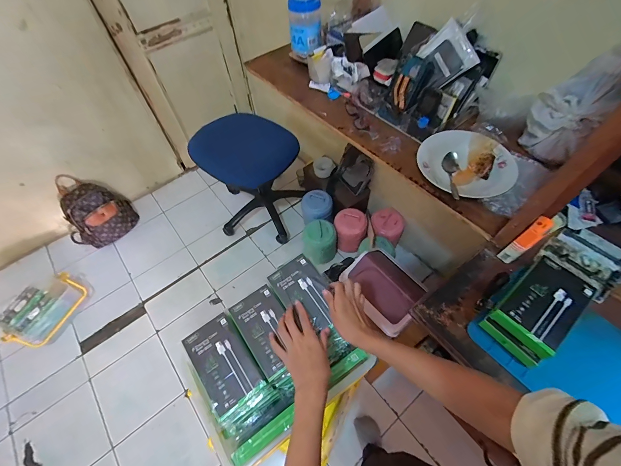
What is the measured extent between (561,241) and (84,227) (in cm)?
180.1

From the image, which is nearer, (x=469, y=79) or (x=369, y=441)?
(x=469, y=79)

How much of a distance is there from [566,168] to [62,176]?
1873mm

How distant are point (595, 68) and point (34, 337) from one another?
76.93 inches

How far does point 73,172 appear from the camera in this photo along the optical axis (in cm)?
142.6

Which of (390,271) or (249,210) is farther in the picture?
(249,210)

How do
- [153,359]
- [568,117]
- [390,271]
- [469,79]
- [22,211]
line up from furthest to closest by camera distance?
[22,211] → [153,359] → [390,271] → [469,79] → [568,117]

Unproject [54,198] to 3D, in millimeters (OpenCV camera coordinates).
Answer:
(-1298, -174, 1469)

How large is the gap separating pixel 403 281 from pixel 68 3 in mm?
1526

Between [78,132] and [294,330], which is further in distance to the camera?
[78,132]

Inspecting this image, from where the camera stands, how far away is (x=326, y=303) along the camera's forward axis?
0.555 m

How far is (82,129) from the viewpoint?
1319 mm

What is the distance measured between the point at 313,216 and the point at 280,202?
31.7 cm

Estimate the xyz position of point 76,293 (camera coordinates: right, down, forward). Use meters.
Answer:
(-1.059, 0.273, 1.308)

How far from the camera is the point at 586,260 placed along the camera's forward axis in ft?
1.825

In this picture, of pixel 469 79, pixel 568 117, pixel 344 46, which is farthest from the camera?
pixel 344 46

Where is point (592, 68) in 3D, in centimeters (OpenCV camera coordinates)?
(55.9, -32.5, 57.3)

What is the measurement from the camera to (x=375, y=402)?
110.1 cm

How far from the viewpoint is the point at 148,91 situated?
1.367m

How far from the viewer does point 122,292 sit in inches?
54.67

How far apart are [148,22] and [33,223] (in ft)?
3.775

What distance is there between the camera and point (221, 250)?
150.5 centimetres

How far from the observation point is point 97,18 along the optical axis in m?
1.098
